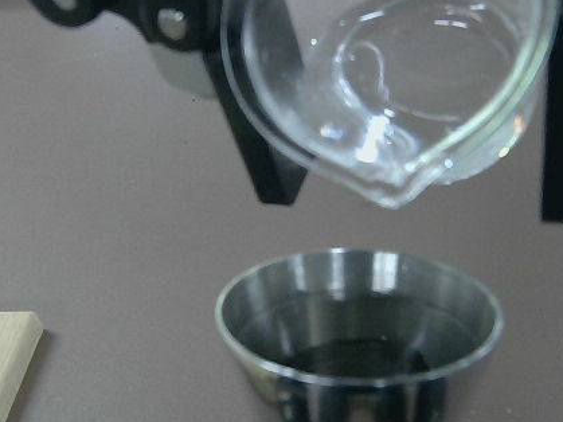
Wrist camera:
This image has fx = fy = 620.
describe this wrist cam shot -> A clear glass beaker with a pouring spout is held by a black gripper above a shiny metal cup on a plain grey-brown surface, with a bit of pale wood at the lower left.
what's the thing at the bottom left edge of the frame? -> It's a pale, light wood-coloured piece with a flat end, only partly in view.
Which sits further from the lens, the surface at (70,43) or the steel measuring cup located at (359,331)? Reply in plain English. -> The surface at (70,43) is further away.
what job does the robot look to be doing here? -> It looks to be pouring, or getting ready to pour, from one container into another.
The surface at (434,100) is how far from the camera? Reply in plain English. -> It's 0.11 meters away.
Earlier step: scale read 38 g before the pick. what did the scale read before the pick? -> The scale read 38 g before the pick.
